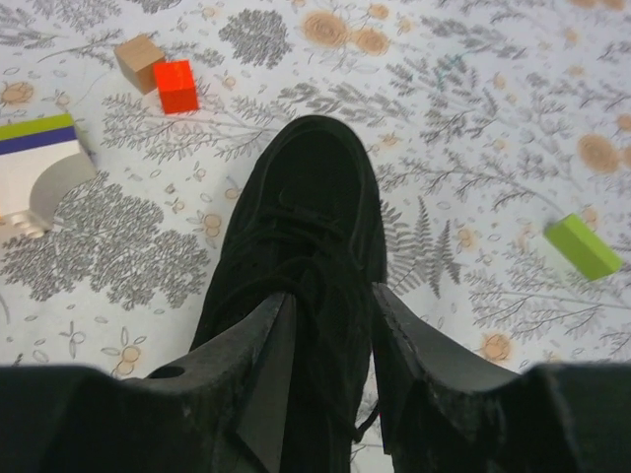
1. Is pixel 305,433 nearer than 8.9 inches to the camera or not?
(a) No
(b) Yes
b
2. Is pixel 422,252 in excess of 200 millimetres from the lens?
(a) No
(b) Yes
b
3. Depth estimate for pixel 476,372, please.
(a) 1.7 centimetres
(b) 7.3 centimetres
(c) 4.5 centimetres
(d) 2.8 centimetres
b
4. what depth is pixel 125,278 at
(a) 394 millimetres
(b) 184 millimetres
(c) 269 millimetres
c
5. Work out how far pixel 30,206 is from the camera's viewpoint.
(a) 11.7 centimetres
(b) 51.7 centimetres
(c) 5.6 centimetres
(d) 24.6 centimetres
d
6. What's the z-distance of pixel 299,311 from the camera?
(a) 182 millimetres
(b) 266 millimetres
a
